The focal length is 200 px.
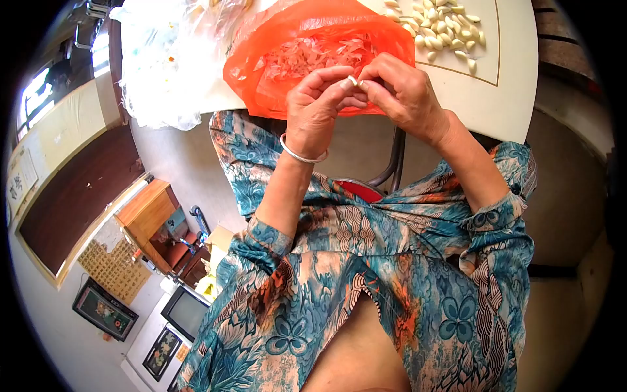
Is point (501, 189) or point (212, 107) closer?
point (501, 189)

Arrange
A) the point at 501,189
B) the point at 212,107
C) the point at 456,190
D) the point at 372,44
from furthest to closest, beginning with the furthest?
1. the point at 212,107
2. the point at 456,190
3. the point at 372,44
4. the point at 501,189

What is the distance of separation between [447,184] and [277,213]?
0.29 metres

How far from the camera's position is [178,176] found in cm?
165.8

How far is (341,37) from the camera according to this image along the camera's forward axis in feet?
0.71

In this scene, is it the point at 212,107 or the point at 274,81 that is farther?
the point at 212,107

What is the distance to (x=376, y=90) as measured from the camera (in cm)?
18.8

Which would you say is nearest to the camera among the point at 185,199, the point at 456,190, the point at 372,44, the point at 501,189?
the point at 501,189

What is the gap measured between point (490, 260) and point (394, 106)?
0.21 m

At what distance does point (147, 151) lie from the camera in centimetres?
173.2

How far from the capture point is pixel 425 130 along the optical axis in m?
0.18

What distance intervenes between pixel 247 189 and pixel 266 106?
7.31 inches

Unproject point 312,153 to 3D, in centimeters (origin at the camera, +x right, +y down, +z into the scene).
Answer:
(-0.2, -5.8, 24.8)

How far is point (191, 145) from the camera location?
1.23 metres

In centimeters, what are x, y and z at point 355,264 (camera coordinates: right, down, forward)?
(4.6, 7.2, 20.8)

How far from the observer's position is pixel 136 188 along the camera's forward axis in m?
1.89

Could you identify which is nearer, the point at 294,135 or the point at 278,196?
the point at 294,135

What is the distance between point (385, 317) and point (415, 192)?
261 mm

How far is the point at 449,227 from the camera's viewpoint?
0.936ft

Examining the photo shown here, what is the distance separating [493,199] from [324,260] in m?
0.24

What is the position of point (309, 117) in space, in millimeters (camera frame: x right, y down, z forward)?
(-4, -92, 213)

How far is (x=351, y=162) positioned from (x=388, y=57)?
71.2 centimetres

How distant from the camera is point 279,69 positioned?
0.28 meters
